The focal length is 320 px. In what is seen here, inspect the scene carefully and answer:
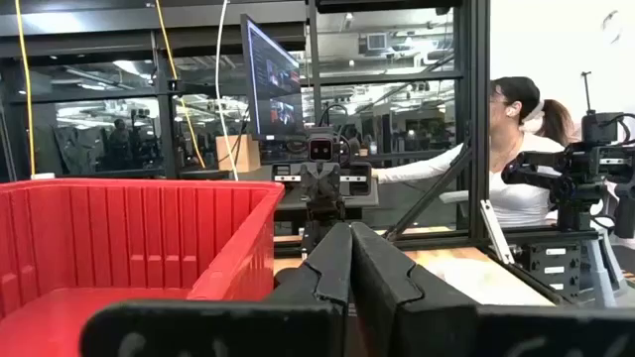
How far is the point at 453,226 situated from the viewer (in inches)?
34.08

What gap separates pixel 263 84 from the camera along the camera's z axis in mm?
1061

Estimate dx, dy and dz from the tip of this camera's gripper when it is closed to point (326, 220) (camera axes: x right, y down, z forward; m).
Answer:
(0.005, 0.073, 0.657)

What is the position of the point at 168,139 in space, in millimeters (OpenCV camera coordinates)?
(-570, -159, 1197)

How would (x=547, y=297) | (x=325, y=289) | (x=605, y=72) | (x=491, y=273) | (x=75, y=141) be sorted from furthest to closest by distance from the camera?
1. (x=75, y=141)
2. (x=605, y=72)
3. (x=491, y=273)
4. (x=547, y=297)
5. (x=325, y=289)

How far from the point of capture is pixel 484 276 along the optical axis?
0.619 meters

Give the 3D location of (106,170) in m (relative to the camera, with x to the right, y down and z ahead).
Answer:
(-2.269, -0.125, 3.378)

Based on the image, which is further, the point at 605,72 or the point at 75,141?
the point at 75,141

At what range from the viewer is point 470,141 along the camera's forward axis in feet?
2.464

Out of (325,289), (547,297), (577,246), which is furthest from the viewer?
(577,246)

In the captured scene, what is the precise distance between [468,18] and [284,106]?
0.713m

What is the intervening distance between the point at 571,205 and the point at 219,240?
816 millimetres

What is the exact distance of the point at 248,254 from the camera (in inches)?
8.90

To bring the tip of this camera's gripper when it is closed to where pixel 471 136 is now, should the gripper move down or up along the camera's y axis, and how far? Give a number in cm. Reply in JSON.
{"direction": "up", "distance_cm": 12.5}

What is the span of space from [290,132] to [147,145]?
262.3 cm

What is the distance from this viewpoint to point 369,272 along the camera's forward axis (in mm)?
79

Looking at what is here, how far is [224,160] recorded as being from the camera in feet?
4.521

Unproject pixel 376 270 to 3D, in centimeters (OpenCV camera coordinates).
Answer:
(1.3, 2.0, 7.3)

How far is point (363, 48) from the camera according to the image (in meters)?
3.038

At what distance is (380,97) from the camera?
2.663 meters

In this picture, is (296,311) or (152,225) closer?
(296,311)

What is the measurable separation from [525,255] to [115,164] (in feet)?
12.211

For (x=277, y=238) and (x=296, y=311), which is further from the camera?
(x=277, y=238)

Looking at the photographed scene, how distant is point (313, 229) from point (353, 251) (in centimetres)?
72.2

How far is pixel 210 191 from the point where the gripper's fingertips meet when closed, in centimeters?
51.6

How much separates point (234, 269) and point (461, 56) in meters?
0.811

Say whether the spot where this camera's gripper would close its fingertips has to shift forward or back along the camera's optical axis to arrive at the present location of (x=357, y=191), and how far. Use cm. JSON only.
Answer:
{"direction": "forward", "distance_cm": 51.5}
